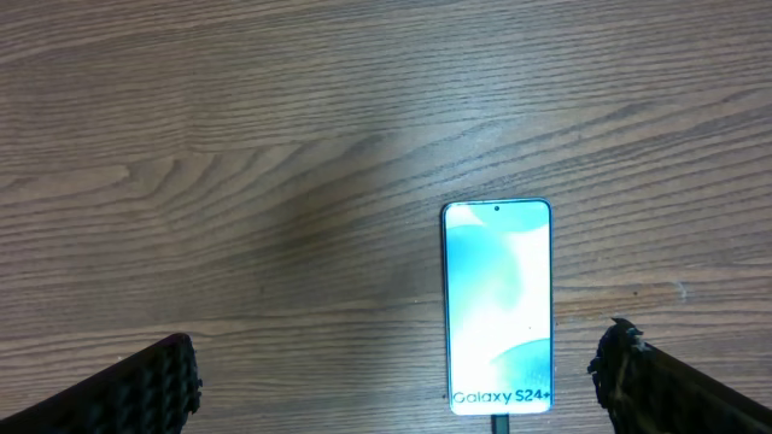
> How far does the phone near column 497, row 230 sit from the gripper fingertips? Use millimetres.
194
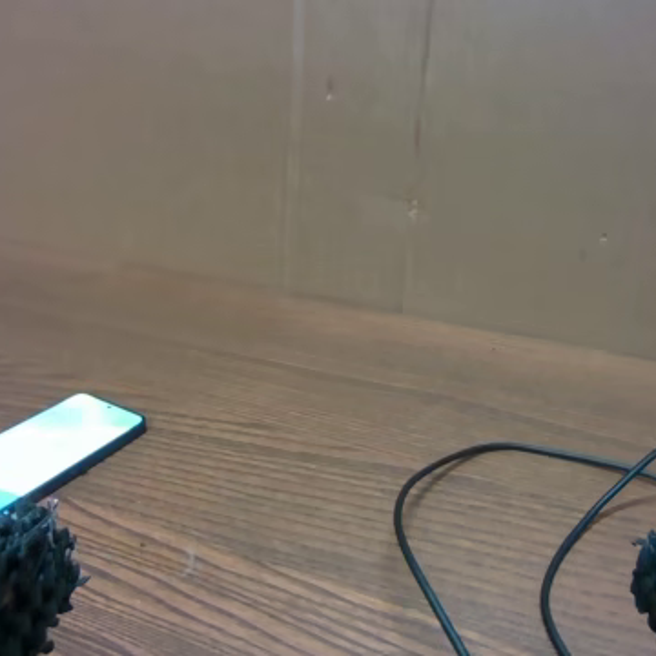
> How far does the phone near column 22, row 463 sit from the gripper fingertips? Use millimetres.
375
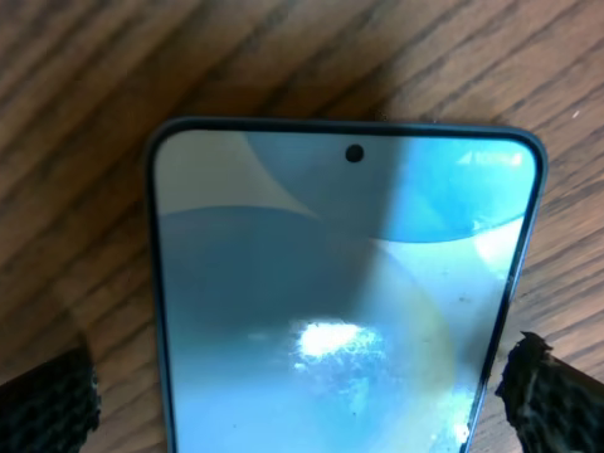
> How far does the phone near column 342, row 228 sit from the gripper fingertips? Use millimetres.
37
